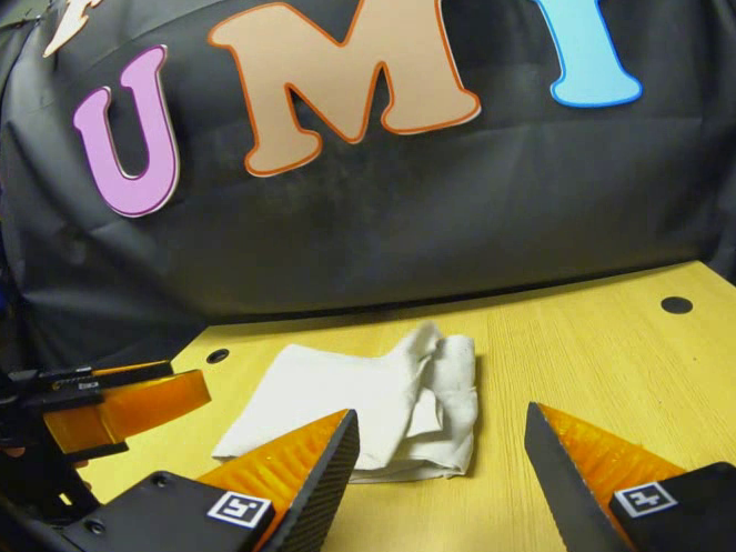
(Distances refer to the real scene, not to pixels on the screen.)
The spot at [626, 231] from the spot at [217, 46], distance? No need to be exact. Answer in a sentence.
As the crow flies, the spot at [626, 231] to the spot at [217, 46] is 76 centimeters.
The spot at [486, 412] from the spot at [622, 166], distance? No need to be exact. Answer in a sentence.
As the crow flies, the spot at [486, 412] to the spot at [622, 166] is 47 centimeters.
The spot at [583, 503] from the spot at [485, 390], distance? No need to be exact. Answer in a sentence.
As the crow flies, the spot at [583, 503] to the spot at [485, 390] is 39 centimeters.
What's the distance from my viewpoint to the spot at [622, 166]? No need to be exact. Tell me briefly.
The spot at [622, 166] is at a depth of 44 centimeters.
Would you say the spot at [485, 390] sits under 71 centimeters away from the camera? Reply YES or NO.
YES.
